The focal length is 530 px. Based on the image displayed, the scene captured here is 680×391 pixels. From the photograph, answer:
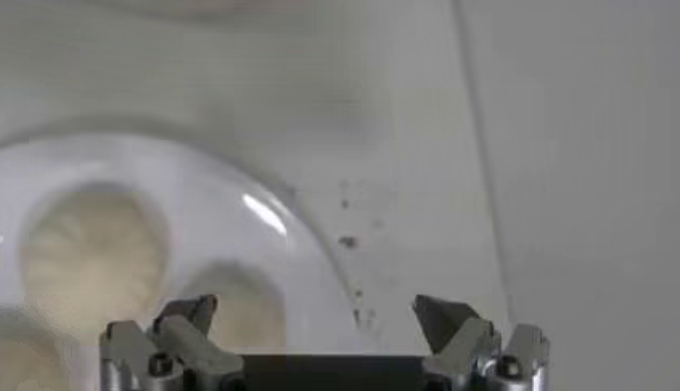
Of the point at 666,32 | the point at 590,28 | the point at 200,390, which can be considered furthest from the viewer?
the point at 590,28

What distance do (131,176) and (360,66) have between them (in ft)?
0.654

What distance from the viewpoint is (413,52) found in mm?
444

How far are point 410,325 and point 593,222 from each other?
17.2 centimetres

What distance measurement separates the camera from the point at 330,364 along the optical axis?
0.536 ft

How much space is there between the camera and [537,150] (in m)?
0.480

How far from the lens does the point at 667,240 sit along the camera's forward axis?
0.384m

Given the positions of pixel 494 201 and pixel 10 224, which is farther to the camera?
pixel 494 201

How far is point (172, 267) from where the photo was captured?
323 mm

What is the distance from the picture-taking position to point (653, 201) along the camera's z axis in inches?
15.43

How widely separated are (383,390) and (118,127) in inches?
10.01

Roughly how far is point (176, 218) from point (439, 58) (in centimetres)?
26.2

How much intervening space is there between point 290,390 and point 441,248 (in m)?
0.282

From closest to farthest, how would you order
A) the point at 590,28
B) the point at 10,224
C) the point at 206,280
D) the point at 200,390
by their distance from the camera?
the point at 200,390 → the point at 10,224 → the point at 206,280 → the point at 590,28

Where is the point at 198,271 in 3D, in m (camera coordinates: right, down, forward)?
(-0.091, 0.048, 0.330)

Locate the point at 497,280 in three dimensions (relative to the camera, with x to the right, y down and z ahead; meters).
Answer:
(0.124, 0.068, 0.434)

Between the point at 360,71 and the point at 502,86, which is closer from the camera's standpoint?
the point at 360,71

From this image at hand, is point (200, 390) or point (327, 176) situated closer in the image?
point (200, 390)

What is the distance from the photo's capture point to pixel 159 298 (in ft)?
1.041

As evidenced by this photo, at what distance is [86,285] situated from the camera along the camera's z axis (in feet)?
0.983

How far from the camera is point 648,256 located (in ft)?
1.303

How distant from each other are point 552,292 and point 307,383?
0.357 meters

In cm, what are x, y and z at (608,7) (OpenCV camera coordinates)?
(20.5, -14.5, 41.9)
